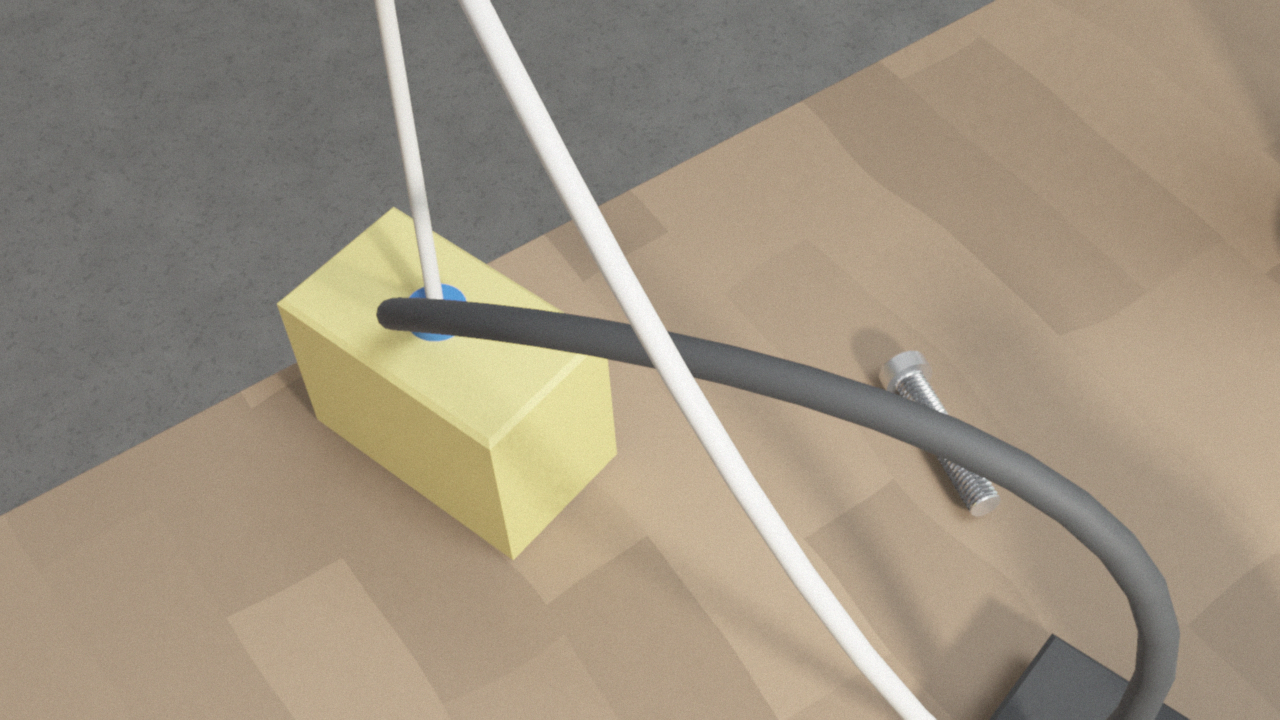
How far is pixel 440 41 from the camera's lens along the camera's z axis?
2062 mm

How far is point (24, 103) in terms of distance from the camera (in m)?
2.024

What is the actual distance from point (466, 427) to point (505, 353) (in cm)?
3.1

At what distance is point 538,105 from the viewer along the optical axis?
0.307 meters

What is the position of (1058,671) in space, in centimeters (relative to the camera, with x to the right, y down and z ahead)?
(13.1, 9.7, 49.3)

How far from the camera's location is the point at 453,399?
0.510 metres

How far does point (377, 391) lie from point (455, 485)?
0.042m

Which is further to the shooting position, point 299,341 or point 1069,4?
point 1069,4

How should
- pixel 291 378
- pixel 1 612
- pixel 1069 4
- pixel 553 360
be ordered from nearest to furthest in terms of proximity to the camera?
pixel 553 360, pixel 1 612, pixel 291 378, pixel 1069 4

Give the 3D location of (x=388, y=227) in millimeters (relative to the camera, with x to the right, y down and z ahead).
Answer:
(-89, -47, 558)

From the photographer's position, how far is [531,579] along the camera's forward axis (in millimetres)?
550

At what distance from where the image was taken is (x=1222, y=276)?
2.035 ft

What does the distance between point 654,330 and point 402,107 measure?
19.8cm

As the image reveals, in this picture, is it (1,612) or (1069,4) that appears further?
(1069,4)

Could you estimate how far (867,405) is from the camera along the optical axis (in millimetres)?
362

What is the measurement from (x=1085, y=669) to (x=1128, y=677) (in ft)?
0.109

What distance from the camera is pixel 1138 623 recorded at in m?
0.384

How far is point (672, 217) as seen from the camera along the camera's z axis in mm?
653

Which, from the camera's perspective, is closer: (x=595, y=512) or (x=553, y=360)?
(x=553, y=360)

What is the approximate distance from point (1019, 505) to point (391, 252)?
0.784ft

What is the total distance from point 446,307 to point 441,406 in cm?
8.6

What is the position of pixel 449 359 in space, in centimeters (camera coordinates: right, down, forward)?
(-6.3, 0.0, 52.0)

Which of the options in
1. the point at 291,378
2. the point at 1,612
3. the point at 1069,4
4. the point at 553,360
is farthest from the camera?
the point at 1069,4
